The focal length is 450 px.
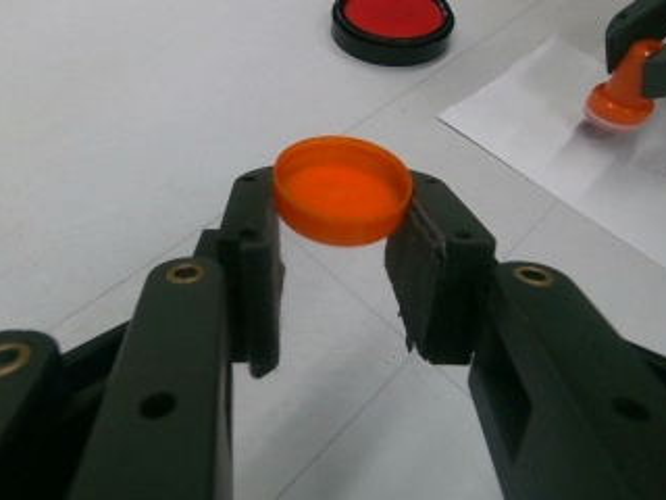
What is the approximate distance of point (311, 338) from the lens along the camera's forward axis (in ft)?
0.52

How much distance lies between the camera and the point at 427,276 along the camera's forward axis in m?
0.09

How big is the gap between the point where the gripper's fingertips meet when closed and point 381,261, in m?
0.07

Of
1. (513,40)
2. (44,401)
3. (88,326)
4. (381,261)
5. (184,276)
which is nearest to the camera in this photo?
(44,401)

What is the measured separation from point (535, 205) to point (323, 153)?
126 millimetres

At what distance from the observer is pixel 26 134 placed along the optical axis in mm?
202

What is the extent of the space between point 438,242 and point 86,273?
13.8cm

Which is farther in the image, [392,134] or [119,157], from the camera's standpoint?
[392,134]

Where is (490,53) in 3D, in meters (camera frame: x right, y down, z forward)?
(0.089, -0.112, 0.262)

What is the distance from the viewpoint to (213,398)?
53mm

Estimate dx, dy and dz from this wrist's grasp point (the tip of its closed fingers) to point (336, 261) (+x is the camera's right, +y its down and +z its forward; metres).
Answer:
(0.003, 0.009, 0.068)

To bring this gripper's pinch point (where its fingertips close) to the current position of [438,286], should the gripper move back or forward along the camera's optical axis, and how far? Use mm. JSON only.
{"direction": "back", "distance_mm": 22}

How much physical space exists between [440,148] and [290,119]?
73 millimetres

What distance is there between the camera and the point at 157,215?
0.18 m

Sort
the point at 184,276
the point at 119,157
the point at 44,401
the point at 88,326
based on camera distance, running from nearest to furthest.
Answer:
the point at 44,401 → the point at 184,276 → the point at 88,326 → the point at 119,157

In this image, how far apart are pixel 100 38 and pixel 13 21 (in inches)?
2.28

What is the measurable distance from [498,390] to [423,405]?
72mm

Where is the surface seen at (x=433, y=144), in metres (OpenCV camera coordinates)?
(0.047, -0.050, 0.216)

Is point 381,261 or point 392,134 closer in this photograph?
point 381,261

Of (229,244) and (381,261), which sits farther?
(381,261)

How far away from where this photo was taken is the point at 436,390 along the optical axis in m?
0.15

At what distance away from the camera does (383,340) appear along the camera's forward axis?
0.16 m

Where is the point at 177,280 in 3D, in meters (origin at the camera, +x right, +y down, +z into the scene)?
(-0.026, 0.005, 0.075)

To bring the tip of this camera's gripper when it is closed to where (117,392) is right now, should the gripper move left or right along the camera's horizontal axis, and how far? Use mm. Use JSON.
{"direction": "left", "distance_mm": 24}

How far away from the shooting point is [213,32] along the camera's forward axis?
25.8 centimetres

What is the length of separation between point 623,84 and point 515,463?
0.638 feet

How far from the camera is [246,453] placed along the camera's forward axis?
13.4 centimetres
